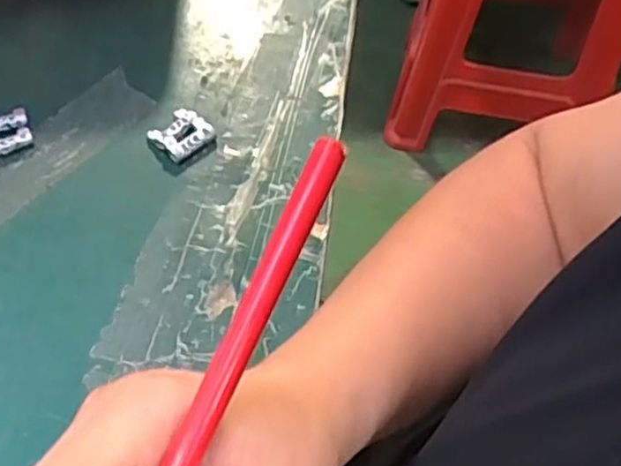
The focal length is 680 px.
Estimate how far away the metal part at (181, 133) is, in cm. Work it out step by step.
Endpoints: (157, 151), (203, 117)
Actual size ≈ 3.3 cm
Apparent size = sqrt((203 - 157)^2 + (151 - 117)^2) = 57 px
Depth = focal length * actual size / apparent size = 680 * 3.3 / 57 = 39.4 cm
